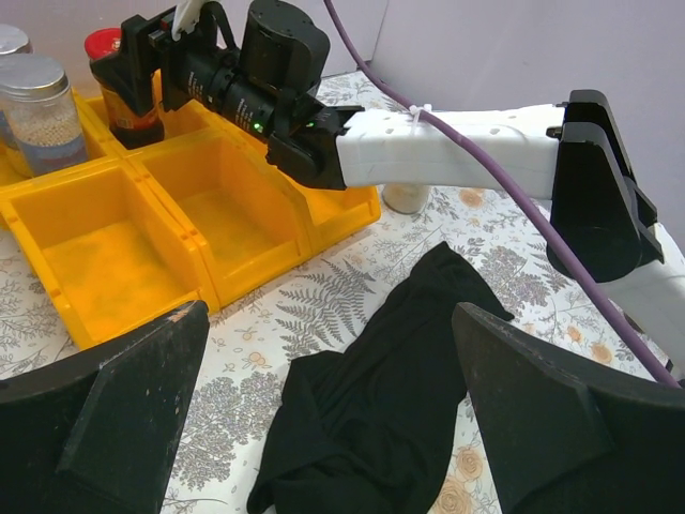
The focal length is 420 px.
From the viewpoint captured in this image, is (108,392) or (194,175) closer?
(108,392)

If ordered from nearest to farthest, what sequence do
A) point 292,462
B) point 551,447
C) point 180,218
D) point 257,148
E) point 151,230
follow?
point 551,447 < point 292,462 < point 180,218 < point 151,230 < point 257,148

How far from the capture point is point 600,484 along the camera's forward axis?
0.222 ft

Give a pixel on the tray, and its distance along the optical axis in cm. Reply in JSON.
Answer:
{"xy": [96, 257], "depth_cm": 43.6}

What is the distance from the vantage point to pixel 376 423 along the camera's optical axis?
1.236 ft

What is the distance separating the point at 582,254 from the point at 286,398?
268 mm

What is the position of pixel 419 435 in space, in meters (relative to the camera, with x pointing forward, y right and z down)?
(0.388, 0.079, 0.162)

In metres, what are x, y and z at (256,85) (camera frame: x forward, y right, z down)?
(0.381, -0.071, -0.160)

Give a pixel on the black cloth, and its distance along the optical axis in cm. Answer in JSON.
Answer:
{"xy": [375, 396], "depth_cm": 40.0}

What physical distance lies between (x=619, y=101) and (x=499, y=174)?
18.47 inches

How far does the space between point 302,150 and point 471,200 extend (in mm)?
373

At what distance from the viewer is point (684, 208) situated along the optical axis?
605mm

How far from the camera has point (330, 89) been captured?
77.0 centimetres

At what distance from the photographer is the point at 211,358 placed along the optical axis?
404 millimetres

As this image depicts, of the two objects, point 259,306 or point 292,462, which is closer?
point 292,462

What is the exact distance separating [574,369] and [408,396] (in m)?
0.346

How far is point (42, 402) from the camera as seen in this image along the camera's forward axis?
2.64 inches

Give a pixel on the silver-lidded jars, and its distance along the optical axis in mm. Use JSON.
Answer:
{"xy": [43, 107], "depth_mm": 371}

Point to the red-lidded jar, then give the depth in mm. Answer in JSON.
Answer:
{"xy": [102, 45], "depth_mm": 439}

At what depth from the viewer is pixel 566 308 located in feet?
1.851

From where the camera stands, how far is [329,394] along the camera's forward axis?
15.03 inches
